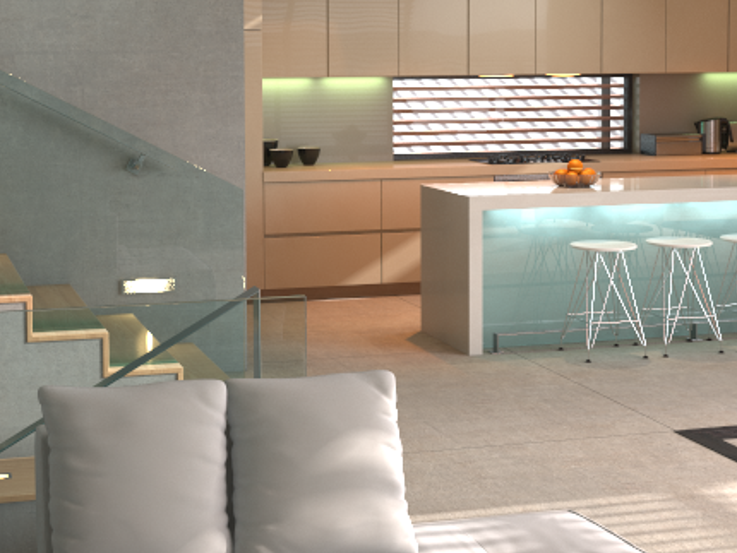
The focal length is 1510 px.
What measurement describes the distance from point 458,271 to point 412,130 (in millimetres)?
2804

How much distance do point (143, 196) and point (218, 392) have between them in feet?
9.06

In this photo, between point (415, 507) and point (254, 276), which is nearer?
point (415, 507)

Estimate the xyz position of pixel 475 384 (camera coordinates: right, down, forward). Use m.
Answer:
(0.55, 0.55, 7.92)

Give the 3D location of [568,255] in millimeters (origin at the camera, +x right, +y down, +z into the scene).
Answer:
(1163, -126, 8924)

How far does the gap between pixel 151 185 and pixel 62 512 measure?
2.98 m

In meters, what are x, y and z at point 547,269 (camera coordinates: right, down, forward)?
(1.04, -0.05, 8.89)

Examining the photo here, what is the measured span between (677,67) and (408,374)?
4315 millimetres

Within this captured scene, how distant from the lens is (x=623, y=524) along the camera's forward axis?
5.65m

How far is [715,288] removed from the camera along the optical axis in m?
9.25

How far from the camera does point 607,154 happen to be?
460 inches

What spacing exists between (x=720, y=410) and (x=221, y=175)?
9.18ft

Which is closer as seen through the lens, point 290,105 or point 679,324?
point 679,324

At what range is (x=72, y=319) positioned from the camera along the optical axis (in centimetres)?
445

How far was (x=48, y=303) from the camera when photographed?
6542mm

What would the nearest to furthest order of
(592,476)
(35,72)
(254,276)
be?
(592,476), (35,72), (254,276)

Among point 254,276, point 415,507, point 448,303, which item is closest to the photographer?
point 415,507

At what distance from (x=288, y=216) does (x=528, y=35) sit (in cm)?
225

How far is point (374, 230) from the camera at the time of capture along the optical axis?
10542 mm

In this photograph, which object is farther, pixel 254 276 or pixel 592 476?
pixel 254 276

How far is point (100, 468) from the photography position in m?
3.81

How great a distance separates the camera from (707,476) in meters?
6.27

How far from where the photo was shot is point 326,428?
400 centimetres
